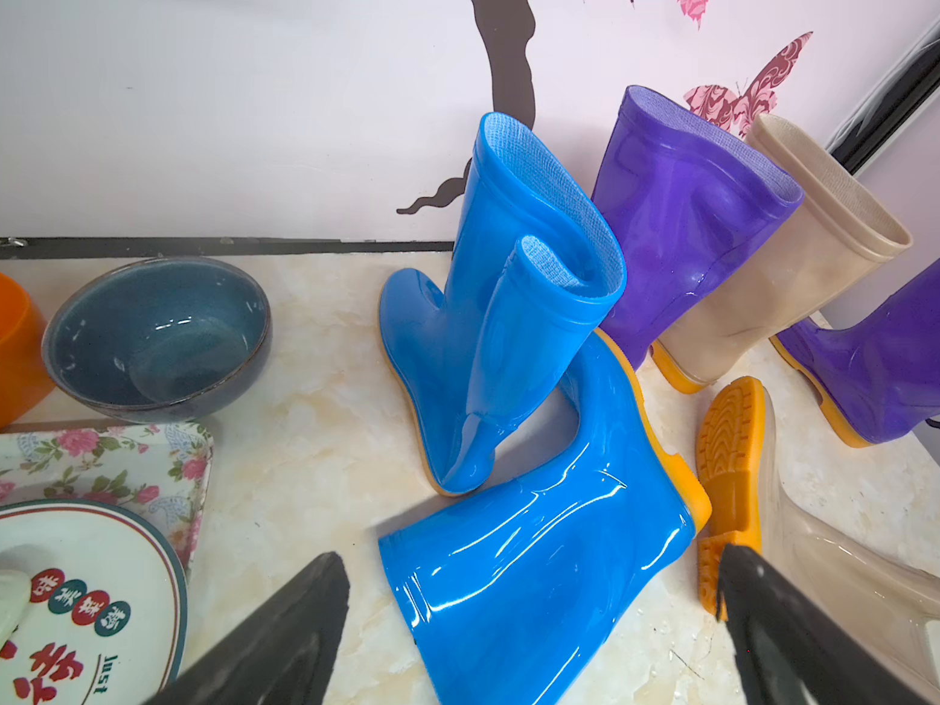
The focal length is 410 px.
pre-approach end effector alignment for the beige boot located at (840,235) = right: 24.6 cm, up: 1.7 cm
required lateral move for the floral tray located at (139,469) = left
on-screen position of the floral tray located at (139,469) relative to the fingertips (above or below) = above
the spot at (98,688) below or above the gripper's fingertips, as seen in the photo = below
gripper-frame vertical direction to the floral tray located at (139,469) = down
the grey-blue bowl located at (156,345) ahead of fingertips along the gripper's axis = 25.1 cm
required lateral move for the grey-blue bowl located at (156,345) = left
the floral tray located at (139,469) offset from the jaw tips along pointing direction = 17.9 cm
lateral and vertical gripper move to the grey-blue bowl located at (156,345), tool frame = left: 32.3 cm, down: 6.9 cm
